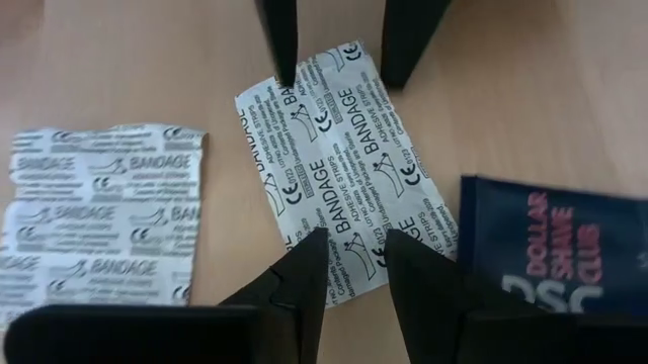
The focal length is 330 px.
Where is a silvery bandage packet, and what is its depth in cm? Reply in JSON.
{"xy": [349, 185], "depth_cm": 11.4}
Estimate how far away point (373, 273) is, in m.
0.11
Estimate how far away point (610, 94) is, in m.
0.10
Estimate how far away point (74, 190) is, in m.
0.13
